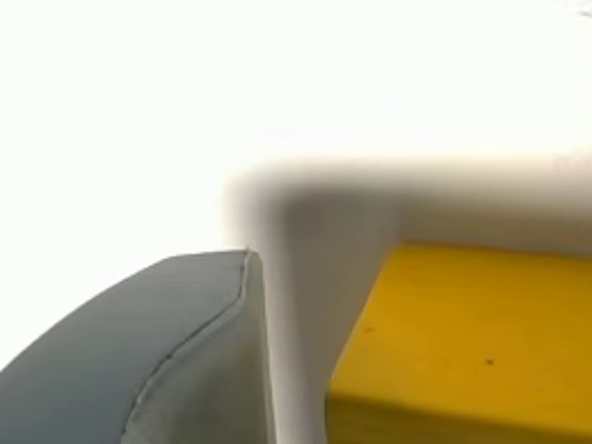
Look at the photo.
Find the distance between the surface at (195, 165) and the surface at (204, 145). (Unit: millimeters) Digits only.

4

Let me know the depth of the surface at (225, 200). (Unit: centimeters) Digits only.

15.5

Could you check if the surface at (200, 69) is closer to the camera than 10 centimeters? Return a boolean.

false

